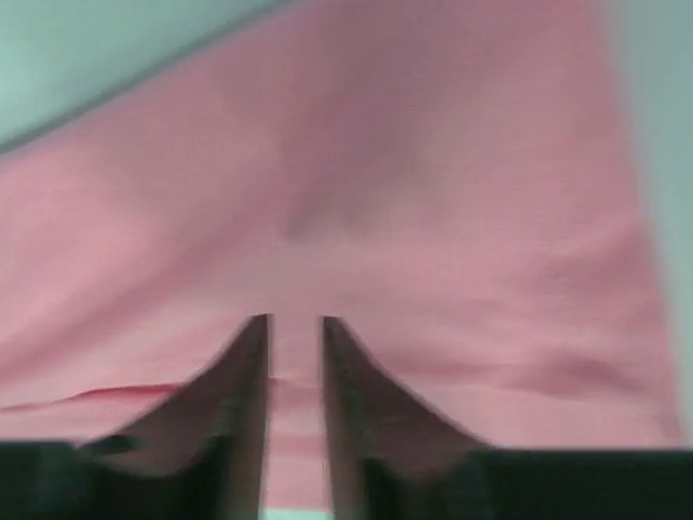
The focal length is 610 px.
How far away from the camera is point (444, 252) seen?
18.2cm

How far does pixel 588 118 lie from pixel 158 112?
0.376 feet

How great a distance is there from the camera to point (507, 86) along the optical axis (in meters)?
0.152

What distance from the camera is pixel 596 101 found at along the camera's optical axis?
0.151m

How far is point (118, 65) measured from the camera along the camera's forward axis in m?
0.170

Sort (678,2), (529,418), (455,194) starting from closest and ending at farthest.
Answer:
(678,2) → (455,194) → (529,418)

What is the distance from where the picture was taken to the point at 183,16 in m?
0.159

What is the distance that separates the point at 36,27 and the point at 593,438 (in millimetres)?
224

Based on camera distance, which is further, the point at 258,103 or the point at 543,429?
the point at 543,429

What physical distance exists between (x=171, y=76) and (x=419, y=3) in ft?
0.227

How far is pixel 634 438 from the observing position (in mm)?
219

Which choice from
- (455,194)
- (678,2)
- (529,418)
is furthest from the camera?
(529,418)

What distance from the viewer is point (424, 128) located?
0.533ft

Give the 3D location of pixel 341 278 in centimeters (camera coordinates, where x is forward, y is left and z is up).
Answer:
(19.5, 0.2, -0.6)

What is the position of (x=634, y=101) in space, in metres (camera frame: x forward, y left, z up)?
(0.151, -0.067, 0.037)

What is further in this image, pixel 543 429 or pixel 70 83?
pixel 543 429

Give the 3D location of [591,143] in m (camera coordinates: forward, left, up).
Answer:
(0.157, -0.060, 0.029)

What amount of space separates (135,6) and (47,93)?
4.4 cm

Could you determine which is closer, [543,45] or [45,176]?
[543,45]

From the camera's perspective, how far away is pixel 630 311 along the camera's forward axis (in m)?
0.186

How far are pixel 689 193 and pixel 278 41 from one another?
113mm

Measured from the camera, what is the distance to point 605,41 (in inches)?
5.61
